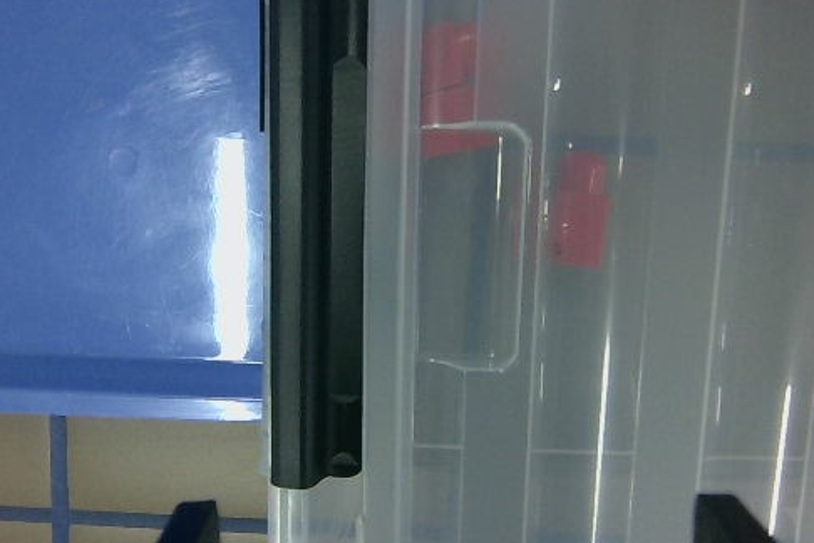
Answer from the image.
**Would the gripper still be short of the red block @ (578, 206) after advancing 41 cm in the direction it points? Answer yes or no.**
No

**image from the wrist: is it up or down to get on the red block @ (578, 206)
Use a full sentence.**
In the wrist camera image, pointing straight at the red block @ (578, 206) requires the gripper to move up.

**What's the sideways correction so the jaws line up with the red block @ (578, 206) in cm? A rough figure will do. Use a full sentence.**
The TCP must translate sideways to align with the red block @ (578, 206), by 9 cm right.

